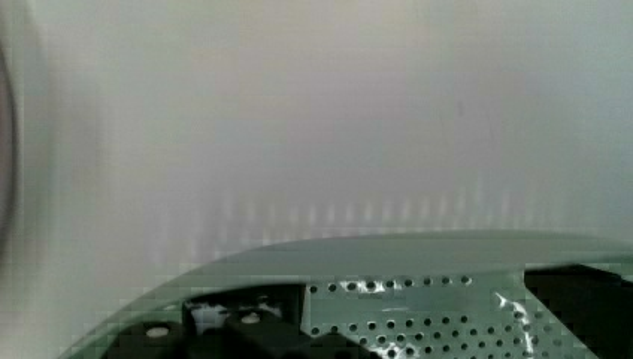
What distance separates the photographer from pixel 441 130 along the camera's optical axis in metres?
0.19

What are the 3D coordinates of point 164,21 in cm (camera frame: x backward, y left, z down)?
(-18.5, 6.4, -6.1)

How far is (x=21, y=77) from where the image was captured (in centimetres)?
18.7

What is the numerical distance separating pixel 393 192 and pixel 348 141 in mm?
28

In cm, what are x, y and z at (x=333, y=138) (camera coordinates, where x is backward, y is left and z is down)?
(-18.6, -0.4, -1.5)

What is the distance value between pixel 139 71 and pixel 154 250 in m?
0.07

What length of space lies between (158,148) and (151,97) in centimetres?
2.0

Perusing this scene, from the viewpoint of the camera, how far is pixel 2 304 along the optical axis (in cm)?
18.7

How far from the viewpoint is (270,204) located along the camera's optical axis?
0.19 m

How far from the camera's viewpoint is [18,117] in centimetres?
18.8

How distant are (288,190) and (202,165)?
0.119 feet

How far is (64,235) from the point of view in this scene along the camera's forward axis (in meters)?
0.19

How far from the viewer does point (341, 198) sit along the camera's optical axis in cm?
19.0

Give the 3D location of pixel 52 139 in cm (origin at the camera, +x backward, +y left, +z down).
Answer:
(-18.6, 10.9, -1.4)

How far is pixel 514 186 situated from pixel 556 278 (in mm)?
54

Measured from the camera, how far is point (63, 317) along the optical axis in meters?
0.19

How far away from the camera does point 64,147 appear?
186 mm

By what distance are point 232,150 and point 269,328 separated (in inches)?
3.93
